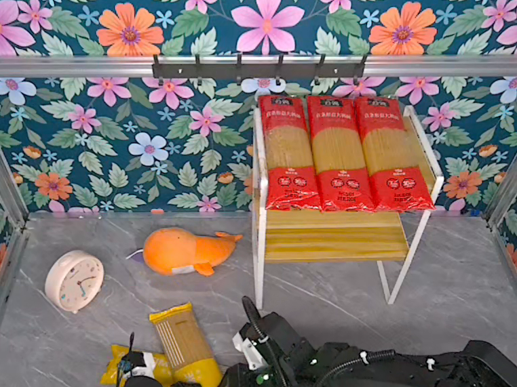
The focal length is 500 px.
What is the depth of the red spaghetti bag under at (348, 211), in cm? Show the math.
True size ~ 8.1 cm
Endpoints: (321, 211), (374, 211)
Apparent size = 374 - 321 = 53 px
Distance = focal length * true size / apparent size = 500 * 8.1 / 53 = 76.4 cm
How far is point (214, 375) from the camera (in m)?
0.91
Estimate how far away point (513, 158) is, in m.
1.13
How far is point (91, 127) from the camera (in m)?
1.08
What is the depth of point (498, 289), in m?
1.09
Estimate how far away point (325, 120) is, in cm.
89.5
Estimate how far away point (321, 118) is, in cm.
89.2
